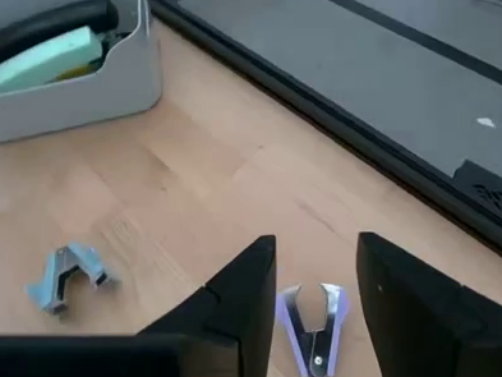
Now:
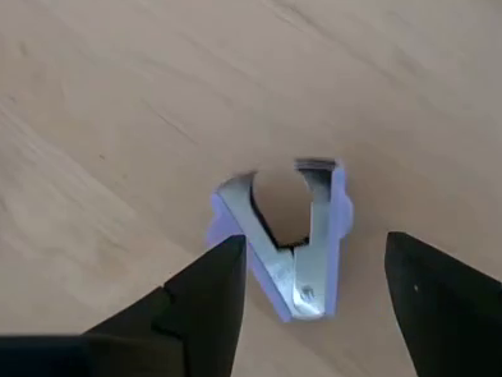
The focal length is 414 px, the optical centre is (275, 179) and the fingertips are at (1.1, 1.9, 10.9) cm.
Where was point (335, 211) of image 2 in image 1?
[339, 308]
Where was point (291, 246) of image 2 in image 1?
[312, 332]
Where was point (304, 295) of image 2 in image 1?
[316, 363]
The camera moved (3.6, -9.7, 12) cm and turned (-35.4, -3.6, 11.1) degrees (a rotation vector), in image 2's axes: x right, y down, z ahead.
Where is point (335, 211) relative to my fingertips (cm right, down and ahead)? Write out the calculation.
Match in image 1: (339, 308)
Lens distortion: small
Corrected for the turn = (339, 308) rotated by (35.4, 3.6, -11.1) degrees = (366, 27)
Disparity in y = 27 - 211 = -184 px
Pixels from centre = 27 - 179 = -152 px
Depth = (focal length * move down - pixels from centre * move ahead) / disparity = (414 * (-9.7) - (-152) * 12) / (-184) = (-4015.8 - (-1824)) / (-184) = -2191.8 / (-184) = 11.9 cm
Right of the camera = (x - centre x) * depth / focal length = (335 - 275) * 11.9 / 414 = 1.7 cm
Down from the camera = (y - centre y) * depth / focal length = (211 - 179) * 11.9 / 414 = 0.9 cm
Offset = (right, down, depth) - fingertips = (1.7, 0.9, 11.9) - (1.1, 1.9, 10.9) = (0.6, -1.0, 1.0) cm
Between the fingers? maybe
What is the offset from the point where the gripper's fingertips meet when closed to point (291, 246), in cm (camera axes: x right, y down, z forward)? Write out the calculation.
Match in image 1: (312, 332)
Lens distortion: small
Corrected for the turn = (312, 332) rotated by (35.4, 3.6, -11.1) degrees = (341, 56)
Disparity in y = 56 - 246 = -190 px
Pixels from centre = 56 - 179 = -123 px
Depth = (focal length * move down - pixels from centre * move ahead) / disparity = (414 * (-9.7) - (-123) * 12) / (-190) = (-4015.8 - (-1476)) / (-190) = -2539.8 / (-190) = 13.4 cm
Right of the camera = (x - centre x) * depth / focal length = (291 - 275) * 13.4 / 414 = 0.5 cm
Down from the camera = (y - centre y) * depth / focal length = (246 - 179) * 13.4 / 414 = 2.2 cm
Offset = (right, down, depth) - fingertips = (0.5, 2.2, 13.4) - (1.1, 1.9, 10.9) = (-0.6, 0.3, 2.5) cm
Between the fingers? no
